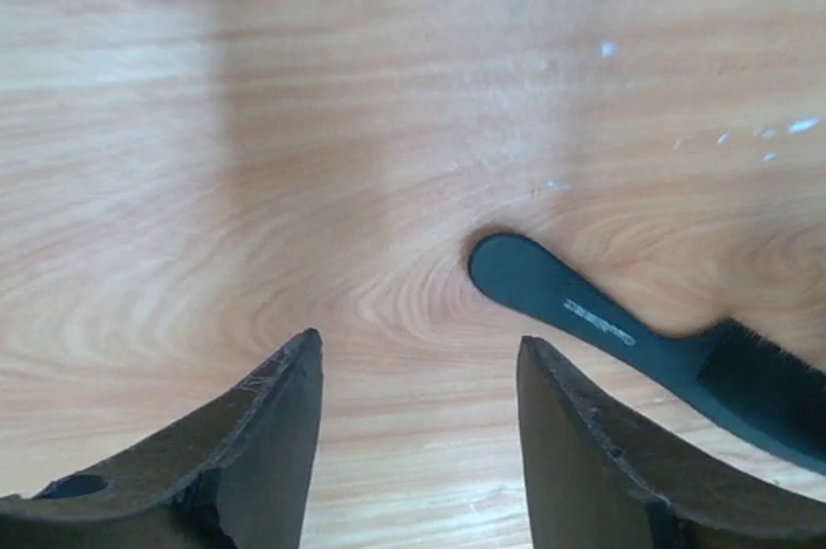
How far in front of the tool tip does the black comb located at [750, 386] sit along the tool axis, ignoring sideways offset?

4.5cm forward.

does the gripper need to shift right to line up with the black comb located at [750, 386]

yep

